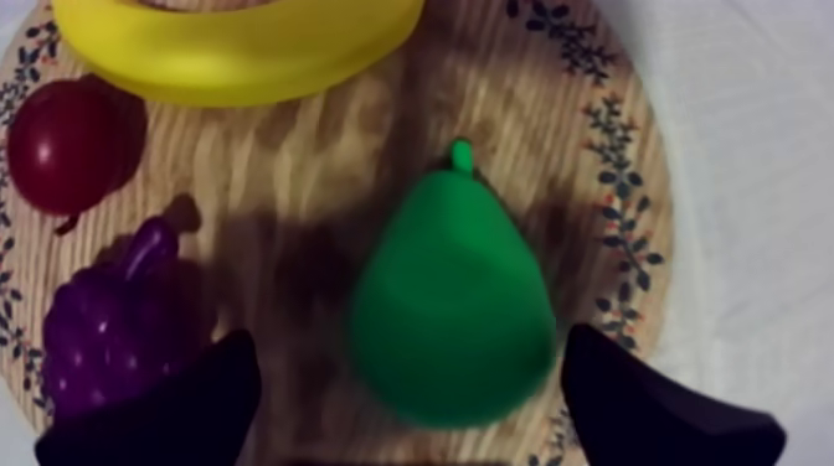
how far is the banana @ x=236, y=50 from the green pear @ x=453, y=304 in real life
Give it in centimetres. around 9.8 cm
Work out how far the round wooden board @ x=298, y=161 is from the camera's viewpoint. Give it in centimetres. around 16.6 cm
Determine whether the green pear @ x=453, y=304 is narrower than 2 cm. no
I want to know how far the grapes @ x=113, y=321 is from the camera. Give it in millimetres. around 123 mm
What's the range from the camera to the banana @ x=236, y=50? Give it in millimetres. around 128 mm
